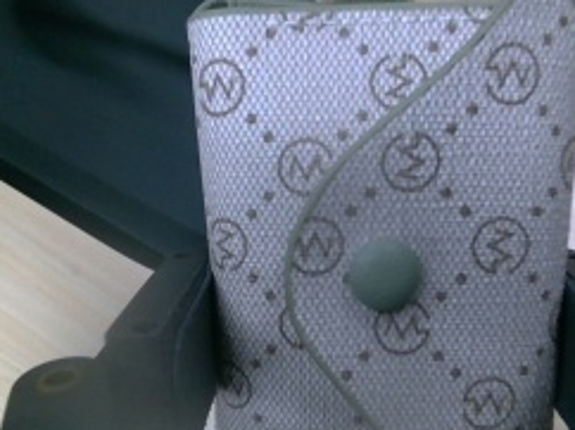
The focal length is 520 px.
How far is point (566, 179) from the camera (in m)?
0.075
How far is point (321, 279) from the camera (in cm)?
7.7
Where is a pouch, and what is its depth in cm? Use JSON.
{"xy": [395, 255], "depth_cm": 7.4}
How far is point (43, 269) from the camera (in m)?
0.279
